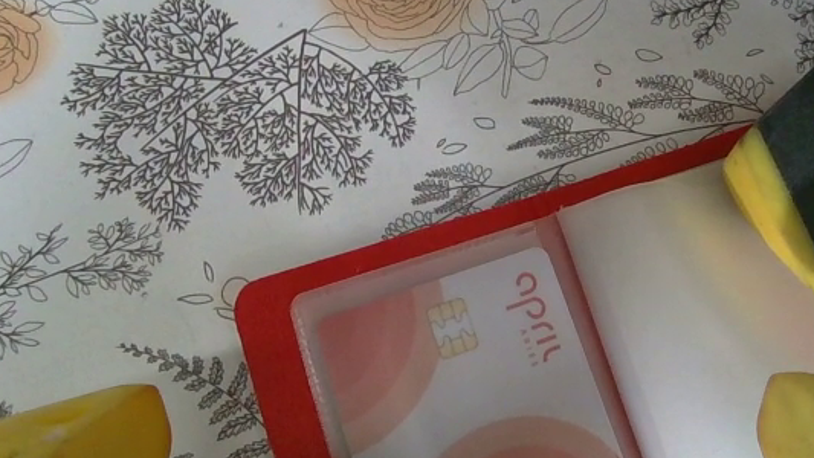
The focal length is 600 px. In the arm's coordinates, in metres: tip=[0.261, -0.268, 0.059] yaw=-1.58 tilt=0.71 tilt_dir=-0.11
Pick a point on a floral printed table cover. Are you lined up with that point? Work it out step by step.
Floral printed table cover: pixel (234, 77)
Spot straight below the gripper: (449, 394)
Gap right in the picture: about -0.053 m
Gap up in the picture: about 0.077 m
Picture right, in the arm's axes = (cos(yaw), sin(yaw)) = (cos(-1.58), sin(-1.58)) = (-0.009, -1.000)
Picture up, in the arm's axes = (-sin(yaw), cos(yaw)) = (1.000, -0.009)
Move = gap right * picture right + gap up * picture up = -0.053 * (-0.009, -1.000) + 0.077 * (1.000, -0.009) = (0.077, 0.052) m
New position = tip + move = (0.261, -0.268) + (0.077, 0.052) = (0.338, -0.216) m
Distance to move = sqrt(0.077^2 + 0.052^2) = 0.093 m
Lined up (within 0.02 m)? 0.093 >= 0.02, so no
